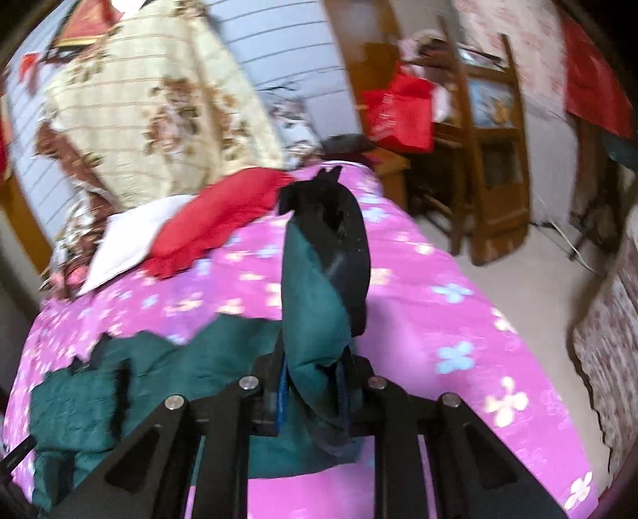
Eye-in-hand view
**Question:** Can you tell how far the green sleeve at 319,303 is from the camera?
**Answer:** I'd say 0.08 m.

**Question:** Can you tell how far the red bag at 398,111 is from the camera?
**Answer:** I'd say 0.65 m.

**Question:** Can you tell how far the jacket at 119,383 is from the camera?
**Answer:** I'd say 0.22 m.

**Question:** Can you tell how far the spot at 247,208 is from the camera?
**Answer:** I'd say 0.54 m.

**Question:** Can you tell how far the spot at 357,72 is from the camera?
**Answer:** I'd say 0.76 m.

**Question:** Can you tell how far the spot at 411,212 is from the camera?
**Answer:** I'd say 1.12 m.

